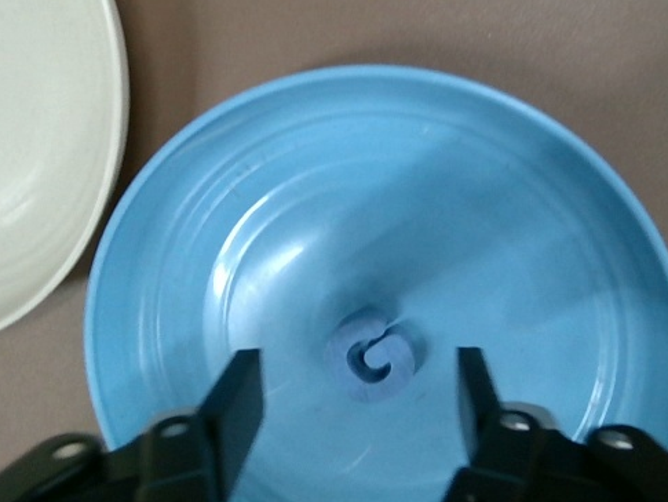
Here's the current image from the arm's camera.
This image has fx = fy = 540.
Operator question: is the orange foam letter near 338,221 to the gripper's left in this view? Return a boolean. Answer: Not in view.
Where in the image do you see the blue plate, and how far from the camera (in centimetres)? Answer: 555,204, 17 cm
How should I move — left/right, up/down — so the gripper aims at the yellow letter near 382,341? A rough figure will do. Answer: No yellow letter visible.
